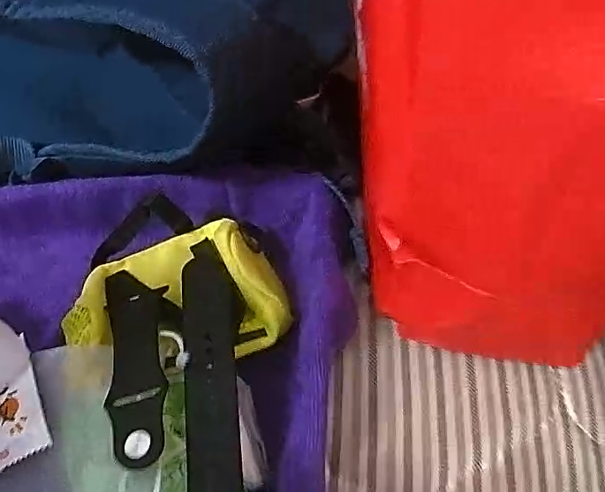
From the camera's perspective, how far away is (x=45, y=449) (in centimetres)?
19.2

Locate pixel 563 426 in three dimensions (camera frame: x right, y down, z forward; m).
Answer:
(0.126, 0.074, 0.224)

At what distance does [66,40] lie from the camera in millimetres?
318

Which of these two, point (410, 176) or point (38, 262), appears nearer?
point (410, 176)

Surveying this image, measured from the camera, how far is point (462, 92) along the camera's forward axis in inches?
6.15

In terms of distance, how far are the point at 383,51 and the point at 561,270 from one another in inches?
4.01

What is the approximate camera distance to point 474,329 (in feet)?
0.748

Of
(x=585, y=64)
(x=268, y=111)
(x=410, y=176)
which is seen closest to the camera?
(x=585, y=64)

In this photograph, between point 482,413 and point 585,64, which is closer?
point 585,64

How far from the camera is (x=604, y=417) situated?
8.91 inches

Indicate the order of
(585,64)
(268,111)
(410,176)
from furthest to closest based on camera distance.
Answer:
(268,111)
(410,176)
(585,64)

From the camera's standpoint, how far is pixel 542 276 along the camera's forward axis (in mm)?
198

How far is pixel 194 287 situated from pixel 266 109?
91 millimetres

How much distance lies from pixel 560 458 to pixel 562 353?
0.158ft

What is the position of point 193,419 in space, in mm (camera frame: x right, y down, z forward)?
(-40, 65, 194)

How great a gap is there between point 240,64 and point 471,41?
0.112 m

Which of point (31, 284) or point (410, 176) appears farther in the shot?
point (31, 284)

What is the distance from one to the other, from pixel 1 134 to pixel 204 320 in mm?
201

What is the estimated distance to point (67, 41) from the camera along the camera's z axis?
31.9 cm

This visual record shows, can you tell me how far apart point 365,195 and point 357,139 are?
53 mm

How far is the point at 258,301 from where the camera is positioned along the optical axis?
235 millimetres

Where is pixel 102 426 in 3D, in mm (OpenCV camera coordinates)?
(-78, 71, 195)

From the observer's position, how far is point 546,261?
0.192 metres
